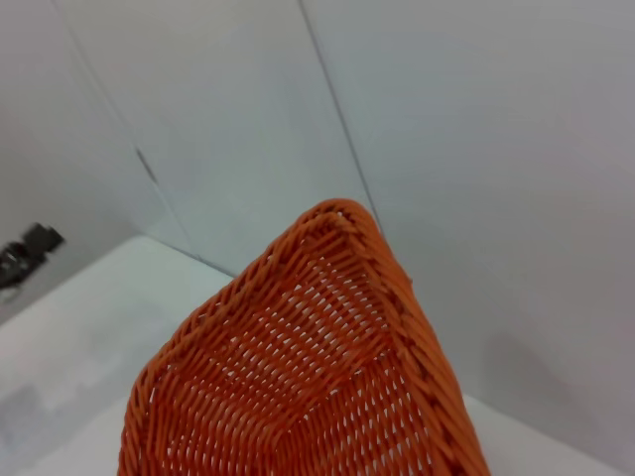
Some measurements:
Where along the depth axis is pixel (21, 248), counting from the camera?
About 45.0cm.

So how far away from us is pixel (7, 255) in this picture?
About 44.7cm.

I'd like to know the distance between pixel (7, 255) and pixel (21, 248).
About 1.0cm.

